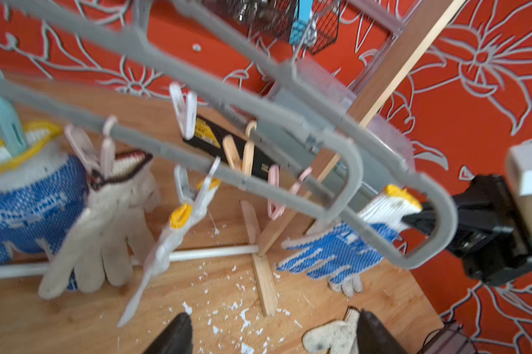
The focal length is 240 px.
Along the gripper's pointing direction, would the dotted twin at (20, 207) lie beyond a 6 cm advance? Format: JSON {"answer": true}
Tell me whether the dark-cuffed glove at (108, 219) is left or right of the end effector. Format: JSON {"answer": "left"}
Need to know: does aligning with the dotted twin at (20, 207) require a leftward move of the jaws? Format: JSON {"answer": true}
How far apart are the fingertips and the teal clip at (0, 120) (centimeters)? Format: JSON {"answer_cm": 24.0}
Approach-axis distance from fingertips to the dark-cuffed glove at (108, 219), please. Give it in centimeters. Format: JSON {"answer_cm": 15.5}
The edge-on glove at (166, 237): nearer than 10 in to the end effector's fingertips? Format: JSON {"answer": true}
